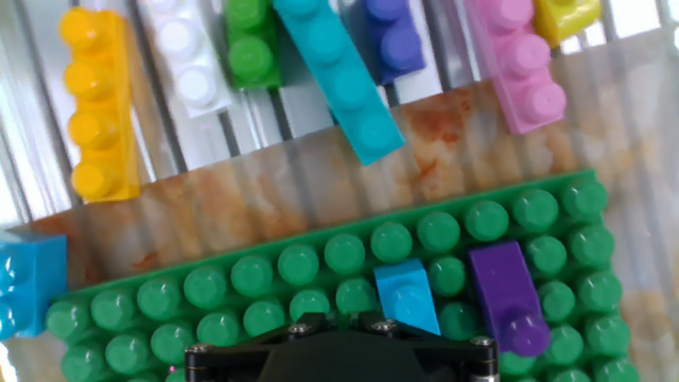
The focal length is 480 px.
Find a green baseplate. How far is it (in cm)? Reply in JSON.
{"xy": [128, 323], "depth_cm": 32.6}
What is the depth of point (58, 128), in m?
0.35
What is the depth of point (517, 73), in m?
0.31
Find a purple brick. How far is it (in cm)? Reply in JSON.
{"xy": [517, 327], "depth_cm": 28.7}
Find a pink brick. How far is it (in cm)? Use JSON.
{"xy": [515, 49], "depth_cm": 30.6}
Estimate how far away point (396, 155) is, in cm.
35.0
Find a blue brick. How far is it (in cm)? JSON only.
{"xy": [319, 35], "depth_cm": 28.9}
